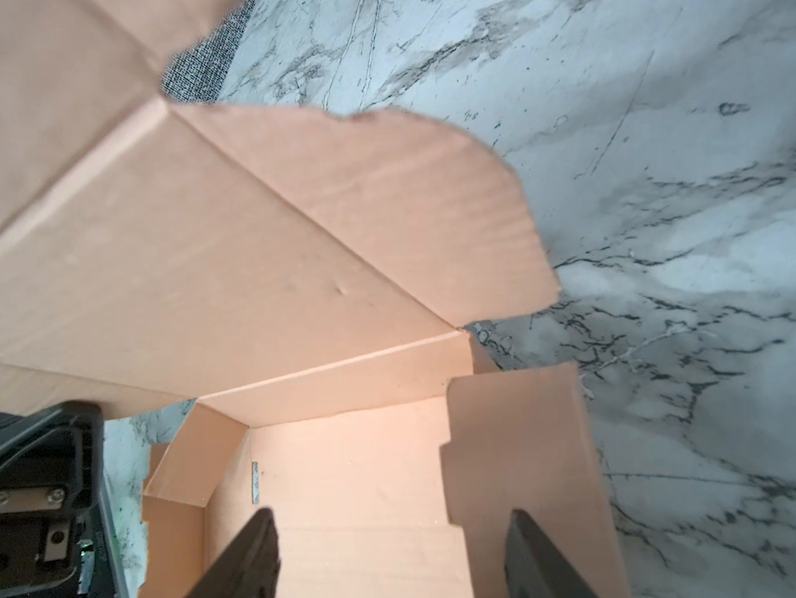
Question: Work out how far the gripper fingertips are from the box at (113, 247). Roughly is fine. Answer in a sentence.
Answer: The fingertips are 8cm from the box at (113, 247).

